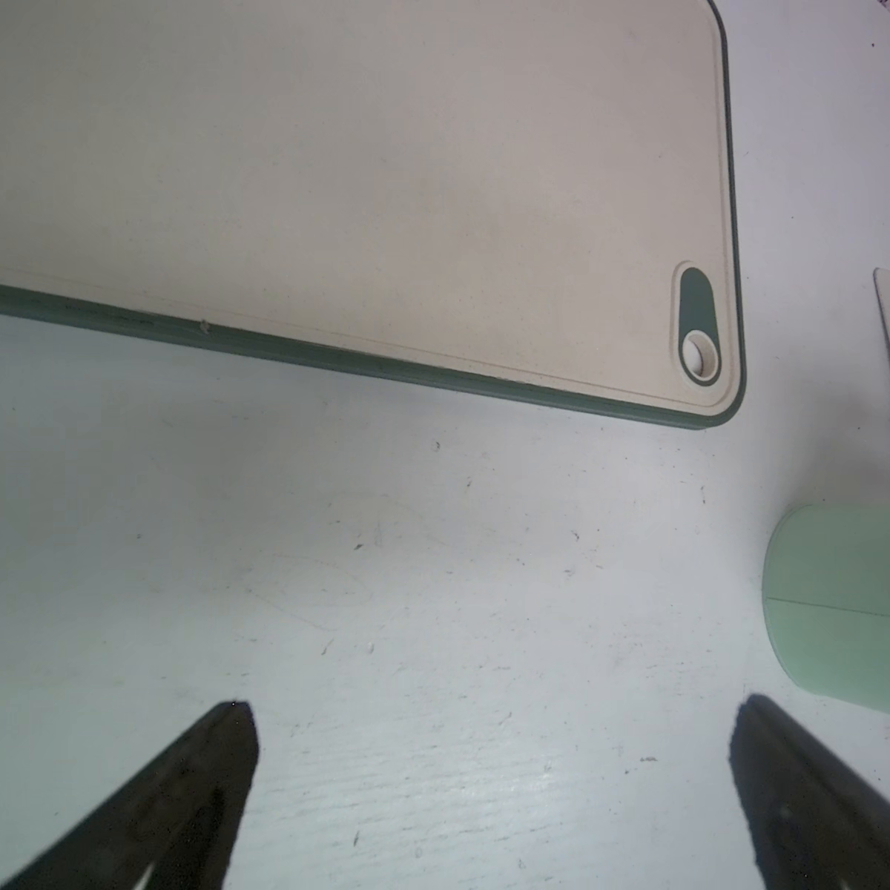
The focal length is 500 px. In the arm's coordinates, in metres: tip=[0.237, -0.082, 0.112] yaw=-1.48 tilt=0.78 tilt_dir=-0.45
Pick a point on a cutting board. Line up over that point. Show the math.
Cutting board: at (427, 193)
Spot straight below the gripper: (372, 632)
Gap right in the image ≈ 0.015 m
Gap up in the image ≈ 0.171 m
Image right, in the arm's axes = (cos(yaw), sin(yaw)) = (cos(-1.48), sin(-1.48)) = (0.091, -0.996)
Image up, in the arm's axes = (-sin(yaw), cos(yaw)) = (0.996, 0.091)
Move = gap right × image right + gap up × image up = 0.015 × (0.091, -0.996) + 0.171 × (0.996, 0.091) = (0.172, 0.001) m
Goal = tip + move = (0.237, -0.082) + (0.172, 0.001) = (0.409, -0.081) m
Length of the move = √(0.172² + 0.001²) = 0.172 m
Lined up to begin with (within 0.02 m)? 0.172 ≥ 0.02, so no
